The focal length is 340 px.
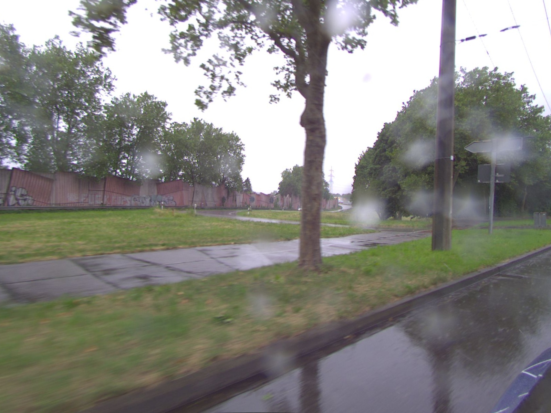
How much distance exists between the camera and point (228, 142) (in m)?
75.0

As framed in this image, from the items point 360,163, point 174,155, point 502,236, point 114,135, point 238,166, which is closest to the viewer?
point 502,236

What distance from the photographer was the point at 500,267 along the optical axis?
8.30 meters

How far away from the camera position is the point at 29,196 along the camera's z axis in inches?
1354

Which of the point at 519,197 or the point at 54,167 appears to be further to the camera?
the point at 519,197

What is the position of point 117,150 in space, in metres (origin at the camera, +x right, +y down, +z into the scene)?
(-21.49, -7.31, 45.32)

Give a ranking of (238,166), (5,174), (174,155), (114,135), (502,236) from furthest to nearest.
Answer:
(238,166)
(174,155)
(114,135)
(5,174)
(502,236)

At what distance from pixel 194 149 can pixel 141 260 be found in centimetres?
5898

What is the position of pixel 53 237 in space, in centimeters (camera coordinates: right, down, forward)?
(-802, 108, 1197)

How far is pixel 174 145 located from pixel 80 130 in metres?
18.5

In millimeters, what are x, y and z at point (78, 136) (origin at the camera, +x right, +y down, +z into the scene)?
(-22264, -7615, 37402)

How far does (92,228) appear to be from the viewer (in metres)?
15.4

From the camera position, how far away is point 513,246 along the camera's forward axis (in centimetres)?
1087

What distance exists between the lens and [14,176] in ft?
108

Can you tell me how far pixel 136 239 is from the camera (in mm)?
11952

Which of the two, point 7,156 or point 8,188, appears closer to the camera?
point 8,188

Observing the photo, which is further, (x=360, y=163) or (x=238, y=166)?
(x=238, y=166)

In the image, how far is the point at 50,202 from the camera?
36.7m

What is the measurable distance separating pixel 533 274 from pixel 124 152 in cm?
4735

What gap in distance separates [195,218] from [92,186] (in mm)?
24602

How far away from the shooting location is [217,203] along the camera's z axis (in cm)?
7243

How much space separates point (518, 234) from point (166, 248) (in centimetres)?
1472

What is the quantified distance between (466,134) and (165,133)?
4146 centimetres
